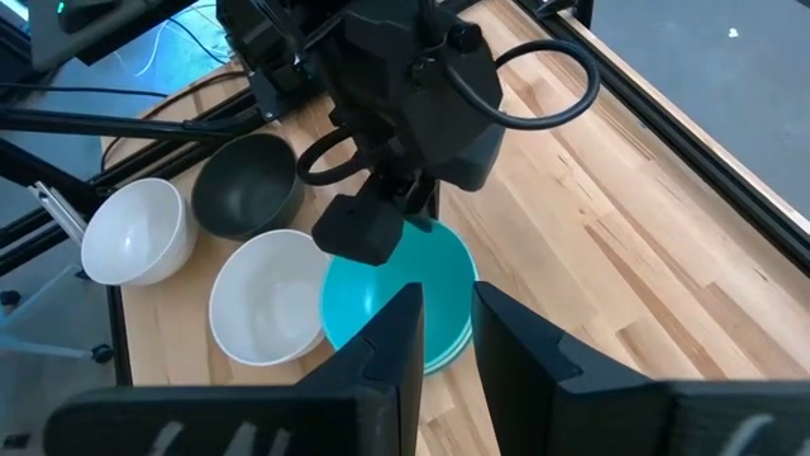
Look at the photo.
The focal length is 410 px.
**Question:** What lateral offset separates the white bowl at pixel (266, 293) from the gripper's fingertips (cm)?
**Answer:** 19.2 left

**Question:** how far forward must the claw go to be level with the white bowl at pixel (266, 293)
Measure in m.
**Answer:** 0.352

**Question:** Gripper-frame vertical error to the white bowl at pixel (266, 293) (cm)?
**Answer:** 19.7 down

